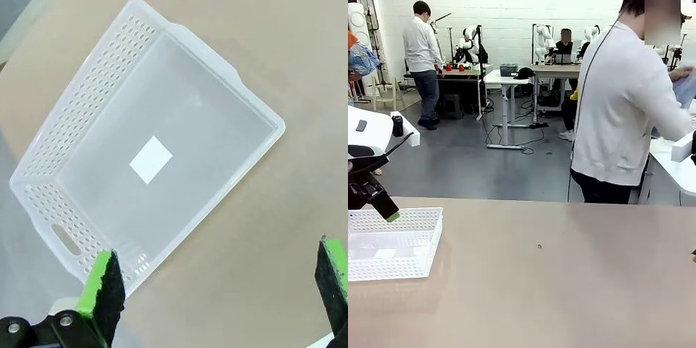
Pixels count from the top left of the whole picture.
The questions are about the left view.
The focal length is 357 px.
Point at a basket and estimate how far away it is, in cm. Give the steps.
Location: (74, 115)
Opposite edges: (65, 89), (203, 219)
Size in the image = √((203 - 65)² + (219 - 89)²) = 190 px
Actual size ≈ 21.3 cm
Distance = focal length · actual size / size in the image = 357 · 21.3 / 190 = 40.0 cm
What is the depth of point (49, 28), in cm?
48.0
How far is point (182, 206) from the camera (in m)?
0.419
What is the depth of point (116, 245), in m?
0.450
